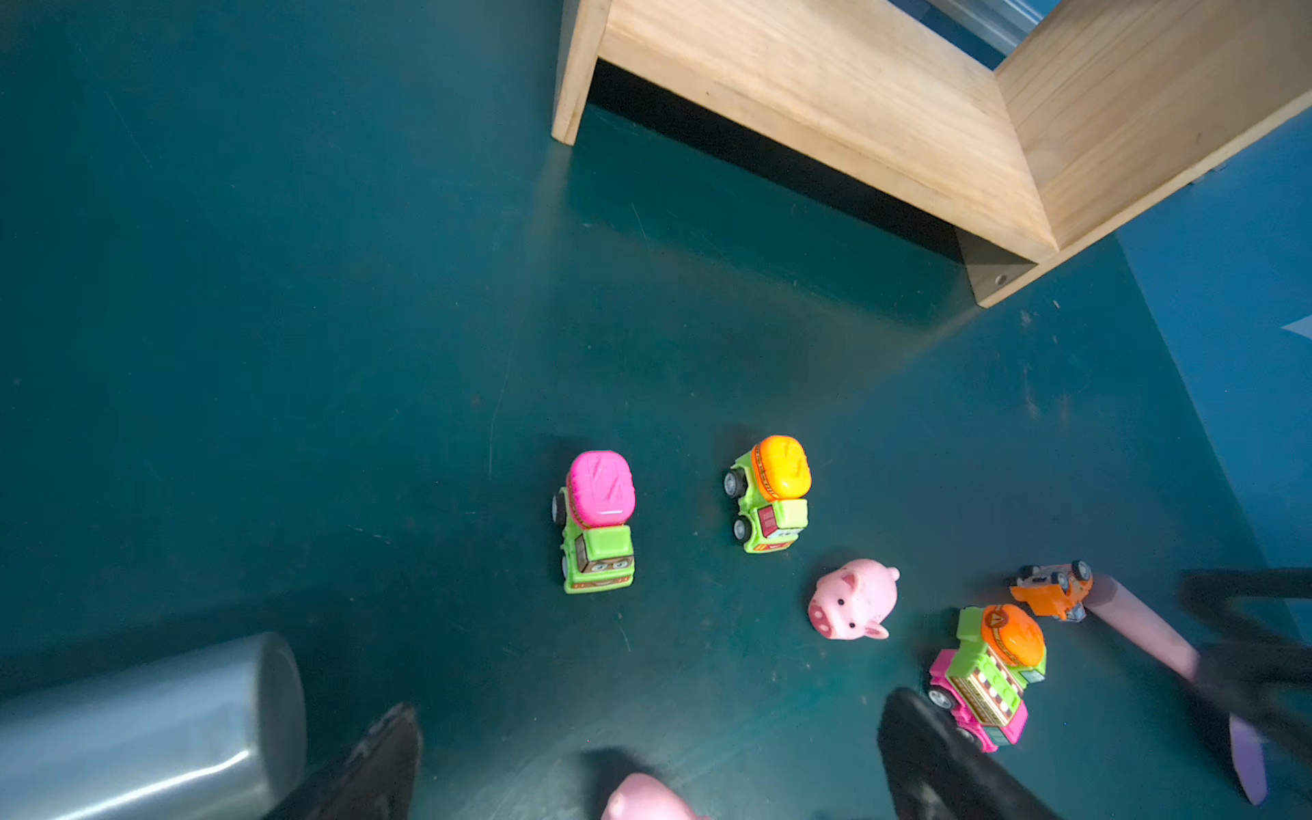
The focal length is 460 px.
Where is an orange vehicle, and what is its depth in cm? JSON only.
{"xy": [1054, 588], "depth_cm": 28.9}
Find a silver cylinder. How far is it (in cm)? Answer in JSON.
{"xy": [175, 739], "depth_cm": 10.9}
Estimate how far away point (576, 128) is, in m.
0.270
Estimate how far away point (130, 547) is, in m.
0.146
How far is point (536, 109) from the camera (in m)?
0.274
